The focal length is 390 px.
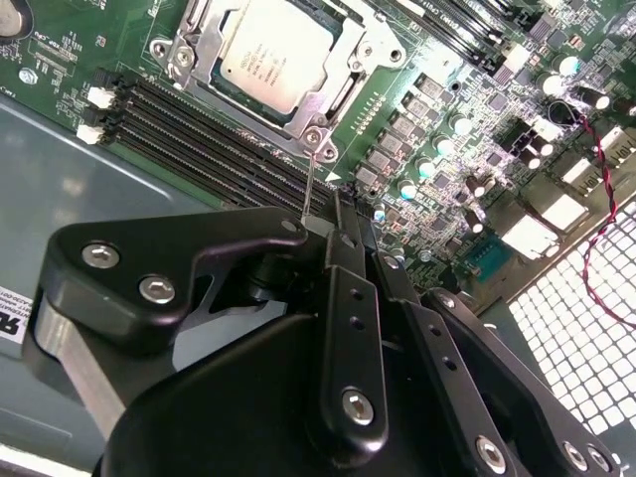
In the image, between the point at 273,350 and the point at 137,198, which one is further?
the point at 137,198

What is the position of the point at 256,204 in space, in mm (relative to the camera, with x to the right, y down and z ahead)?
(-34, -18, 221)

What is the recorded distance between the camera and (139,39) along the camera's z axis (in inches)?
7.12

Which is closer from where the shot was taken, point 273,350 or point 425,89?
point 273,350

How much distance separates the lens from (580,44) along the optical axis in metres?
0.172

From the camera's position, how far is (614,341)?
0.148m

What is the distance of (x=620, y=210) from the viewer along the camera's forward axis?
0.173 m

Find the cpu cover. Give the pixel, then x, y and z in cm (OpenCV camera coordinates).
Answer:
(328, 104), at (0.6, -6.2, 18.6)

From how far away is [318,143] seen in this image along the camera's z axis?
7.79 inches

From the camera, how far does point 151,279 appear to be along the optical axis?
0.235 feet

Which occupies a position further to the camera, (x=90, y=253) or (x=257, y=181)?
(x=257, y=181)

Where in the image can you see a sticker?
[8, 316]

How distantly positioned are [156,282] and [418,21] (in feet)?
0.521

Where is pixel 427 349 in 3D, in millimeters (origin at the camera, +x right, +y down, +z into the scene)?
(24, 25, 85)

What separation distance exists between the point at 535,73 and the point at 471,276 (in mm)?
115

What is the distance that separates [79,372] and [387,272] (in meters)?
0.081

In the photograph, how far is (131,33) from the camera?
180mm

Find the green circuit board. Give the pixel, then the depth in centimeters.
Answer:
(437, 119), 19.3 centimeters

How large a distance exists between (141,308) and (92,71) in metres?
0.174

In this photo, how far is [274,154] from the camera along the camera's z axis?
0.677 feet

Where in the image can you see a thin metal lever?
(310,183)
